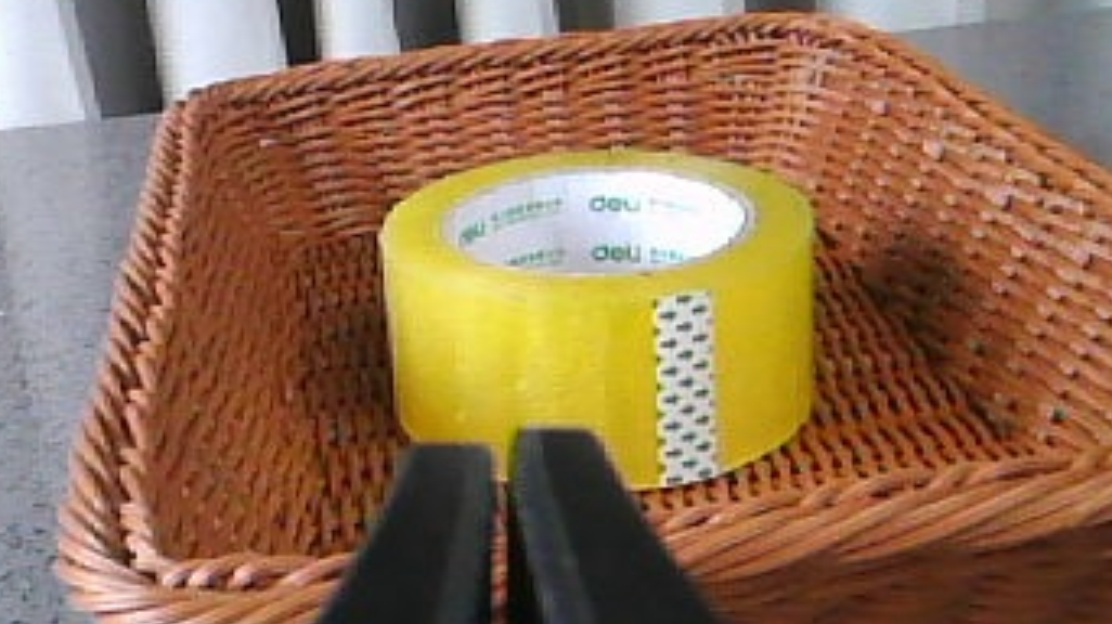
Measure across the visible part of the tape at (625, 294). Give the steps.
Real size ≈ 10.3 cm
Edge pixels: (388, 318), (811, 318)
Apparent size = 811 - 388 = 423 px
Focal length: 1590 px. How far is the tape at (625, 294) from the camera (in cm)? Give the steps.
Depth = focal length · real size / apparent size = 1590 · 10.3 / 423 = 38.7 cm
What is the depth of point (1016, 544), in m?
0.255
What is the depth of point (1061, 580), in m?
0.275
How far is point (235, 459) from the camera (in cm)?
35.1
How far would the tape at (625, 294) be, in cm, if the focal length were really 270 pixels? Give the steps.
Depth = focal length · real size / apparent size = 270 · 10.3 / 423 = 6.6 cm
